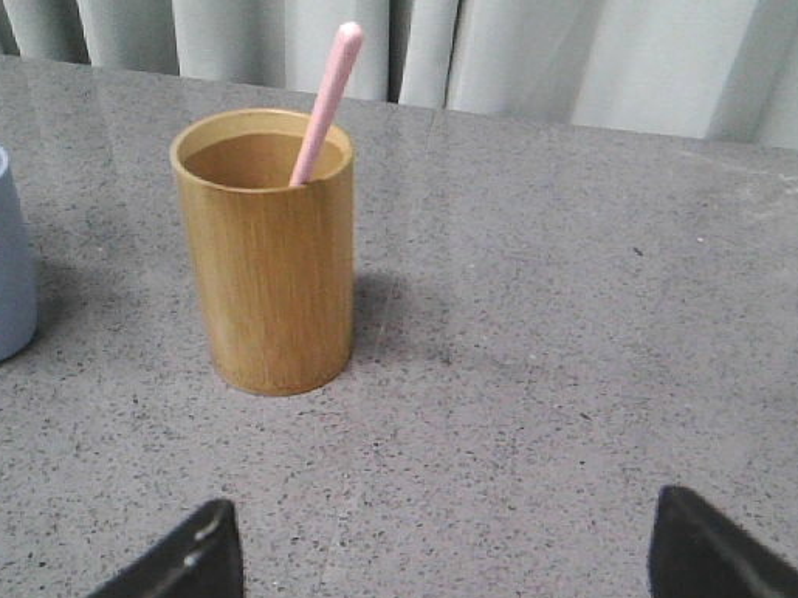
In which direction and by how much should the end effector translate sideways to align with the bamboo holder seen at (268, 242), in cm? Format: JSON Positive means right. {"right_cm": -8.3}
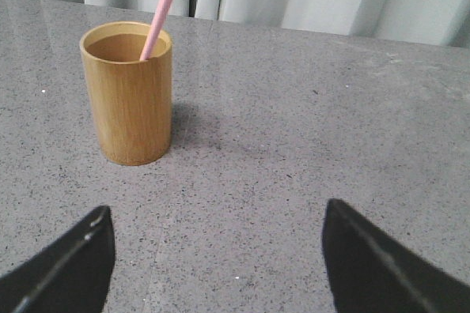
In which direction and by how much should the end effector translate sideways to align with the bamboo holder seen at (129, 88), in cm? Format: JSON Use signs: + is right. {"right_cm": -8.3}
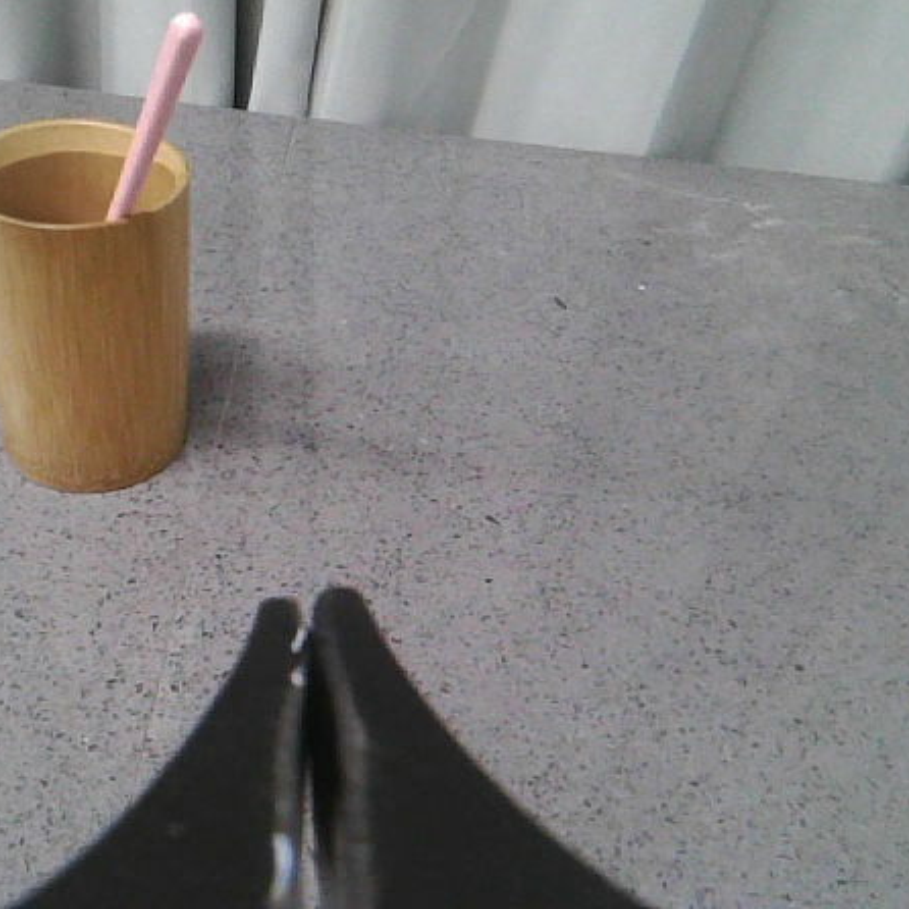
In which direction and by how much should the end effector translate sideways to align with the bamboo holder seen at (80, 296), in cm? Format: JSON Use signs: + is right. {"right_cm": -8.3}
